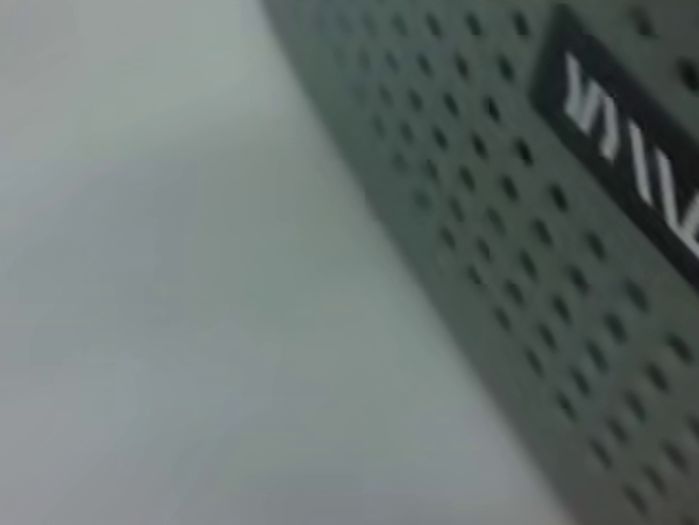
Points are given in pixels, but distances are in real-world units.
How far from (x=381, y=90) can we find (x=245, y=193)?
0.063 meters

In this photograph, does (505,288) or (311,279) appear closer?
(505,288)

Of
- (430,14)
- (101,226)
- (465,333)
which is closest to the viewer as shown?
(430,14)

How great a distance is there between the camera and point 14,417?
9.75 inches

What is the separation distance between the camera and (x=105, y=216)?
0.275 metres

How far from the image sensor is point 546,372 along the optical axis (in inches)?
8.40

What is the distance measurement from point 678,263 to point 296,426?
0.362 ft

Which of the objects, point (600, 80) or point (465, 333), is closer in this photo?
point (600, 80)

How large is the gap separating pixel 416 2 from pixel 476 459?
101mm

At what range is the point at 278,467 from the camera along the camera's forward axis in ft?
0.812

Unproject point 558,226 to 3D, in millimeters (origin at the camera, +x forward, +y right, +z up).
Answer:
(189, 33, 6)

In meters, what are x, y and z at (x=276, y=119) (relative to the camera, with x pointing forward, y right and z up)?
(0.293, -0.018, 0.036)

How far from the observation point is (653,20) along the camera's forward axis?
0.483 ft

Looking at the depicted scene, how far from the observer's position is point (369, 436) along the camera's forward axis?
25.3 centimetres

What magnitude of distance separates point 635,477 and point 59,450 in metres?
0.117

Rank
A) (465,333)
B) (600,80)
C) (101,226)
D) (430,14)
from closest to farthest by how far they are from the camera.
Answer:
(600,80) → (430,14) → (465,333) → (101,226)

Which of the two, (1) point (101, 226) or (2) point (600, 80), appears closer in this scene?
(2) point (600, 80)

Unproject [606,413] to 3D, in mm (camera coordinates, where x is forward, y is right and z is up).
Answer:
(201, 43, -25)

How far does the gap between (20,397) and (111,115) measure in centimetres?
7.8

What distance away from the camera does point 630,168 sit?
164 mm

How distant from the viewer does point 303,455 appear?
24.9 cm

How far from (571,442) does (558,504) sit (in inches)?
1.37

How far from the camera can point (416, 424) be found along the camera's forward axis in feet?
0.836
